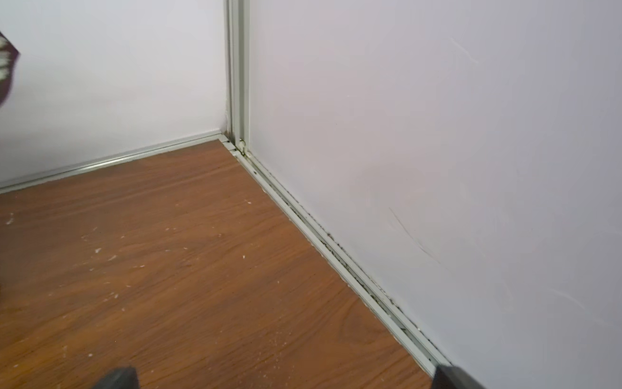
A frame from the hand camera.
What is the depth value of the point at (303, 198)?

~50.4cm.

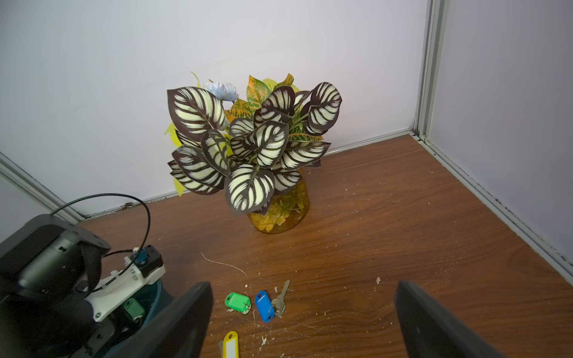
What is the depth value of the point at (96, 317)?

~25.5cm.

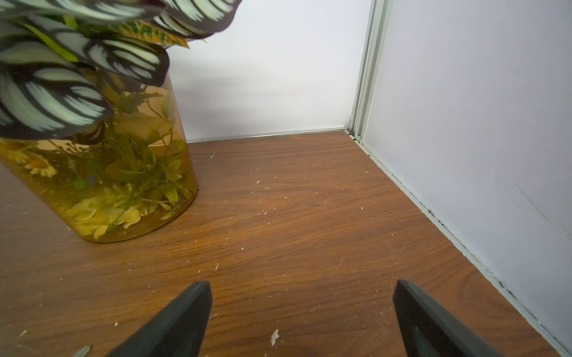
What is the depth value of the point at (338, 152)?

~42.9cm.

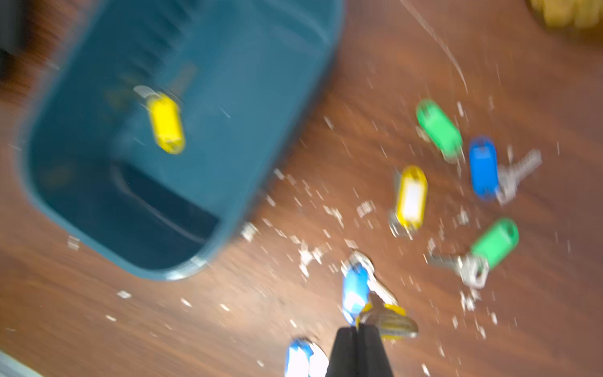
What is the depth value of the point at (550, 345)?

~20.2cm.

